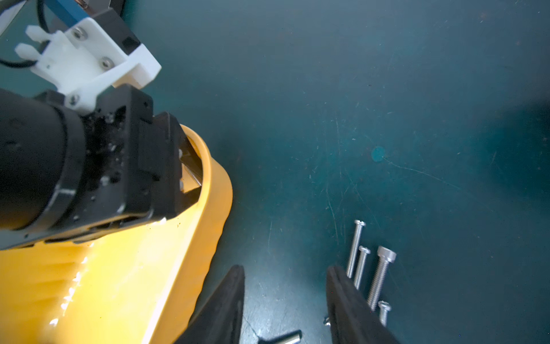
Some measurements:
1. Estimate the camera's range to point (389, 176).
17.8 cm, roughly.
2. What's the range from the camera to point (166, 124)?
Maybe 11.3 cm.
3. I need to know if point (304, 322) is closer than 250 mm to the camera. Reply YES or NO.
YES
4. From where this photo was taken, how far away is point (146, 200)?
Point (146, 200) sits about 9.6 cm away.
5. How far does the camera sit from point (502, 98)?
It's about 18.2 cm away.
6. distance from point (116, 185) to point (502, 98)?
Just about 31.1 cm.
